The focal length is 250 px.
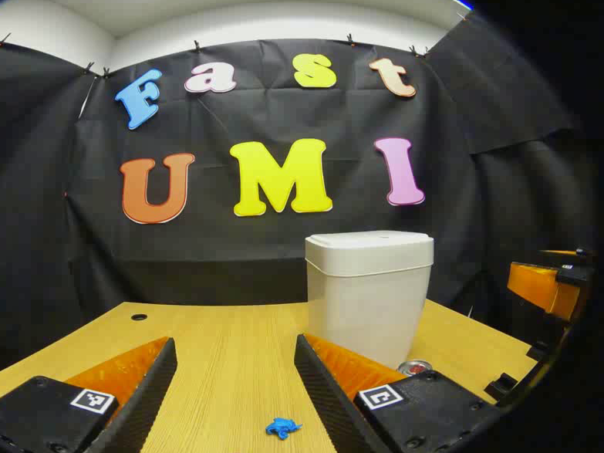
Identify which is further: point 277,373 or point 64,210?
point 64,210

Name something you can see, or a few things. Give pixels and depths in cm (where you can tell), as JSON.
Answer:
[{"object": "table", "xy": [225, 339], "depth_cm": 50.2}, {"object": "crumpled paper", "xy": [282, 427]}]

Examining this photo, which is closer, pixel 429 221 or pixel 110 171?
pixel 110 171

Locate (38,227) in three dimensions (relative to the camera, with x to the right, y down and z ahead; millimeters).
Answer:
(-868, -14, 467)

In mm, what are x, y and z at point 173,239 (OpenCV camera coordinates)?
(-424, 48, 736)

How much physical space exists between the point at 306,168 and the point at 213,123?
0.40 meters

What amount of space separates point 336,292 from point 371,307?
2.50 inches

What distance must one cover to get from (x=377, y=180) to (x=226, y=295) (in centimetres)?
71.1

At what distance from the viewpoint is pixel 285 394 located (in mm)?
321

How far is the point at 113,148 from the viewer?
2.289ft

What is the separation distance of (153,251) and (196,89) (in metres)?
0.76

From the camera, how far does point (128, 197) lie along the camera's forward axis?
2.312 ft

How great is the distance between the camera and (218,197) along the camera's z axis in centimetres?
78.9

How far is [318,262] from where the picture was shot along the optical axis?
379 mm

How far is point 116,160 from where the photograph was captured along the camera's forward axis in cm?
69.8

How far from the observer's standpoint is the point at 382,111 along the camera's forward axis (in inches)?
36.45

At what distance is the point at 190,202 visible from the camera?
2.505ft

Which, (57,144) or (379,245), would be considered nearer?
(379,245)
